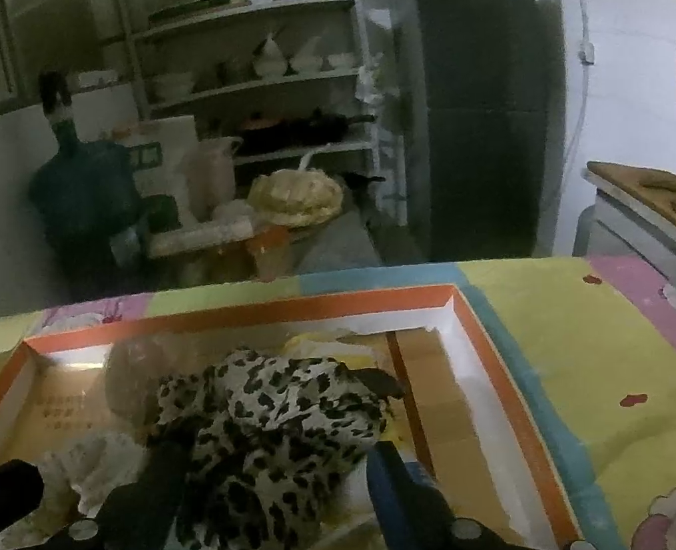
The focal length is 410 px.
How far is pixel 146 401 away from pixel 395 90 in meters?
2.02

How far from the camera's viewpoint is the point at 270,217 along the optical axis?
1.12 meters

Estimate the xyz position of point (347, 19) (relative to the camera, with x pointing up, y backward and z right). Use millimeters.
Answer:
(1263, -1741, 91)

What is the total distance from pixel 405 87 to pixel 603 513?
1.94 meters

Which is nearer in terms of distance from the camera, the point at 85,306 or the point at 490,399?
the point at 490,399

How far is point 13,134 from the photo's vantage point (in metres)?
0.71

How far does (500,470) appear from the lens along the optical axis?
0.16 metres

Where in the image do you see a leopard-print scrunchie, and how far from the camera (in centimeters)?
[268,433], 12.7 centimeters

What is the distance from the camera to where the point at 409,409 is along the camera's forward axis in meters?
0.20

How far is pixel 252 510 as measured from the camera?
104mm

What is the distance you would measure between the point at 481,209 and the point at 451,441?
181.6 centimetres

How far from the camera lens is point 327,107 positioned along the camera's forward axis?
1.94m

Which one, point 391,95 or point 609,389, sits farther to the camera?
point 391,95

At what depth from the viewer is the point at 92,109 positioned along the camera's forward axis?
114.4 centimetres

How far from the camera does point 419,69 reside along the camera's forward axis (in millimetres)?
1545

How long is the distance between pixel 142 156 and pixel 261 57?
0.81 m

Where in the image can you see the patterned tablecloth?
(655, 420)

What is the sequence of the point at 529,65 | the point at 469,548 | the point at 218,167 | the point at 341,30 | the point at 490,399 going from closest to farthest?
the point at 469,548, the point at 490,399, the point at 218,167, the point at 529,65, the point at 341,30

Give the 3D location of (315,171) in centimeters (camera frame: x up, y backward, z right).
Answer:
(30.5, -118.5, -6.0)
